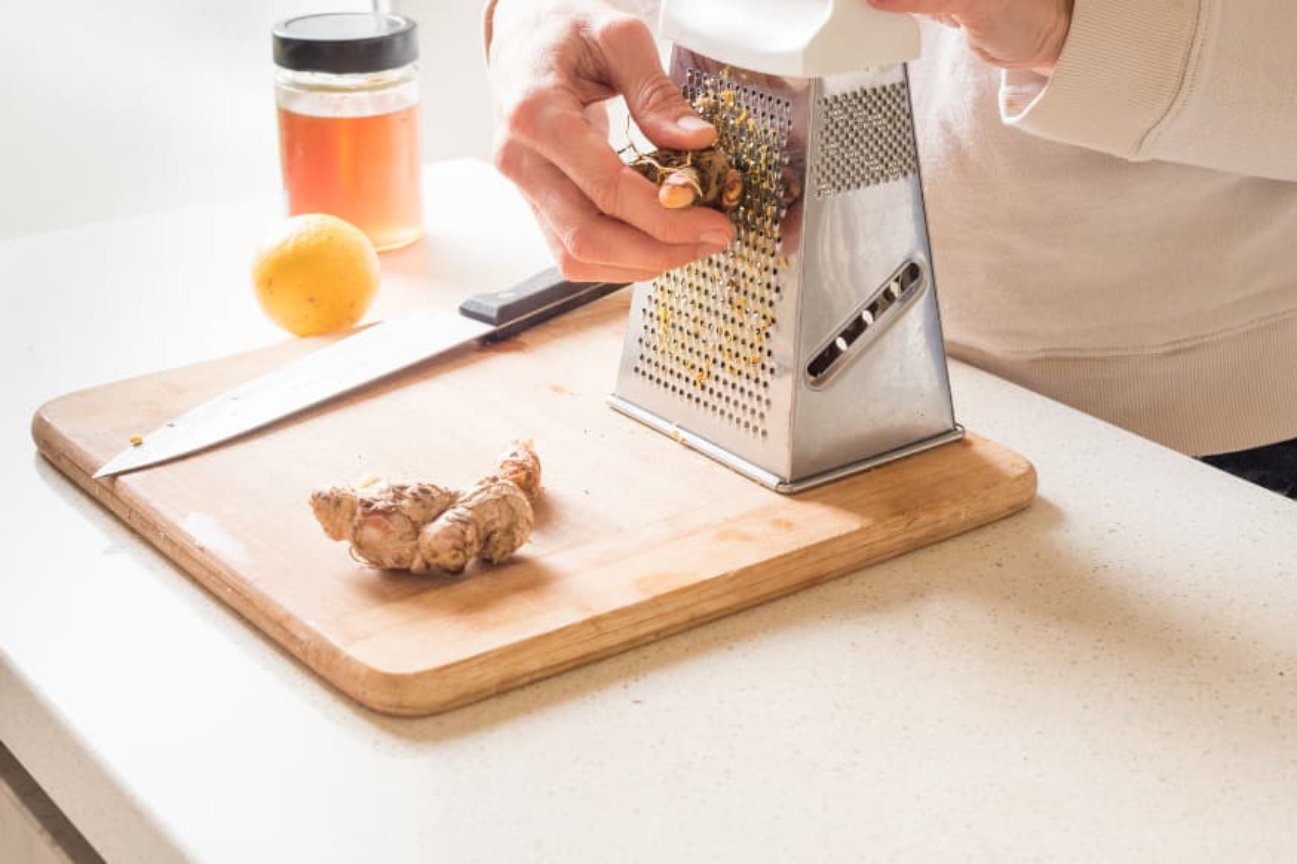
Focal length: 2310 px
How far does the camera sit from the knife? Tell me briefly.
=> Roughly 113.5 cm from the viewpoint.
How far does the camera sit from the wooden cutting board? Tell me briefly.
=> Roughly 99.5 cm from the viewpoint.
How far does the camera sit from the lemon? Tell me briefly.
=> Roughly 119.5 cm from the viewpoint.
